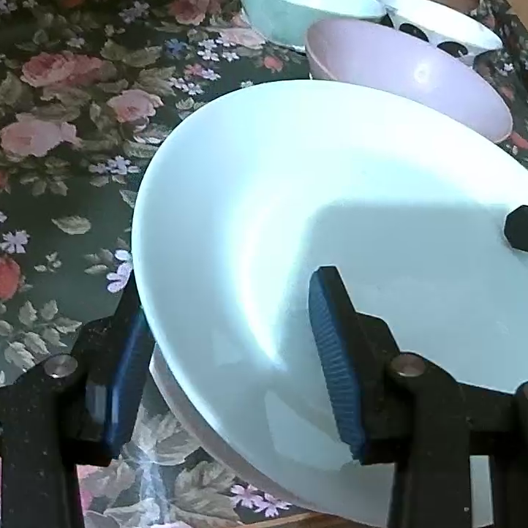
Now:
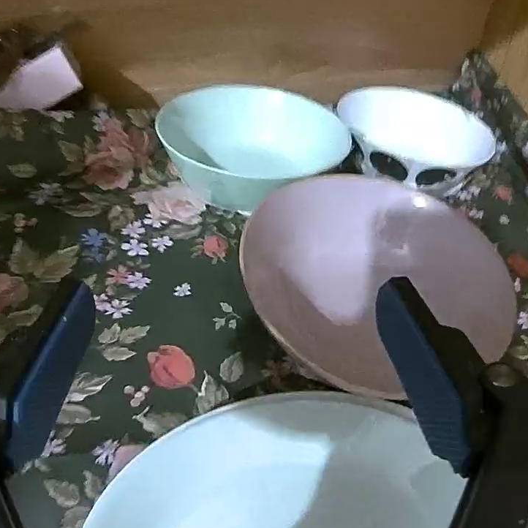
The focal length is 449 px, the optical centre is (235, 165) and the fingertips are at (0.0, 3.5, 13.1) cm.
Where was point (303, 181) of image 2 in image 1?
[349, 20]
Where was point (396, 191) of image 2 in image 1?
[420, 41]
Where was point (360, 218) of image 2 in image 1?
[391, 55]
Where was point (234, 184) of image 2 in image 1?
[296, 13]
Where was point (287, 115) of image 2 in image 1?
out of view
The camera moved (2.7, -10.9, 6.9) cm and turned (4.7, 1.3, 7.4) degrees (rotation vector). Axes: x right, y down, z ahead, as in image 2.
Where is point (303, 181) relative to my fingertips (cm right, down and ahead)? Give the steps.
Same point in image 1: (349, 20)
Lens distortion: too large to triangulate
Depth ≈ 27.4 cm
Right of the camera = (x - centre x) * depth / focal length = (303 - 235) * 27.4 / 449 = 4.1 cm
Down from the camera = (y - centre y) * depth / focal length = (181 - 165) * 27.4 / 449 = 1.0 cm
Offset = (right, down, depth) - fingertips = (4.1, 1.0, 27.4) - (0.0, 3.5, 13.1) = (4.1, -2.5, 14.3) cm
Between the fingers? no
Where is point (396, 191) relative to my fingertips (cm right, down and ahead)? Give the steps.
Same point in image 1: (420, 41)
Lens distortion: too large to triangulate
Depth ≈ 28.3 cm
Right of the camera ≈ 10.6 cm
Down from the camera ≈ 1.7 cm
Offset = (right, down, depth) - fingertips = (10.6, 1.7, 28.3) - (0.0, 3.5, 13.1) = (10.6, -1.8, 15.2) cm
Between the fingers? no
